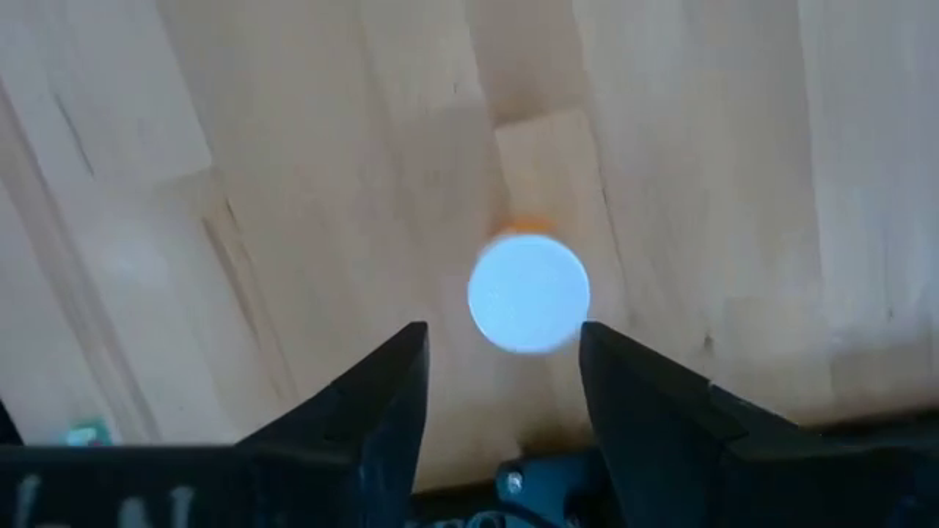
distance, fingertips to the white cap ... 0.073 metres
